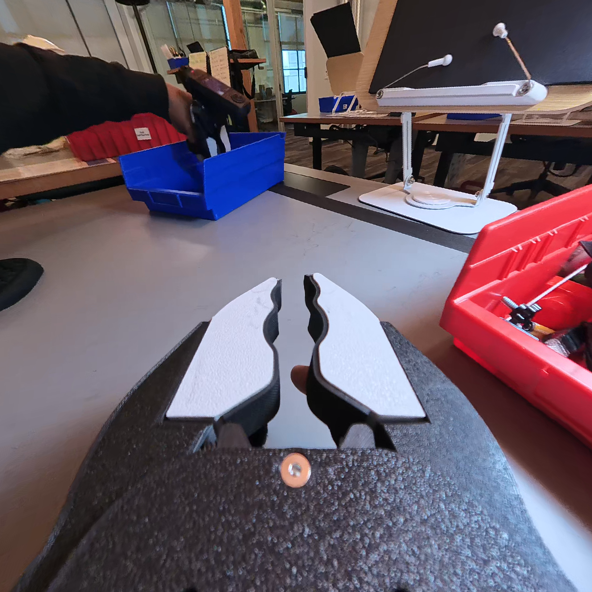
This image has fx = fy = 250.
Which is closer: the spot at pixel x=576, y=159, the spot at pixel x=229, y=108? spot at pixel x=229, y=108
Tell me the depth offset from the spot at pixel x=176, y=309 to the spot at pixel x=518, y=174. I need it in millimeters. 2537
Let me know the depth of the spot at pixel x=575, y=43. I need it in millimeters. 247
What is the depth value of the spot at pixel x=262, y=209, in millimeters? 489
